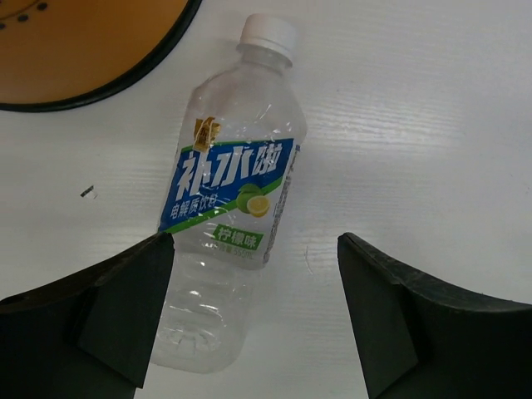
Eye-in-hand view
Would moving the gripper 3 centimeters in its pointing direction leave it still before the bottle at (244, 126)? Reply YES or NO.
YES
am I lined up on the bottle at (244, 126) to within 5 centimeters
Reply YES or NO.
YES
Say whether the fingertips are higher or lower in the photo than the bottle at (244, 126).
lower
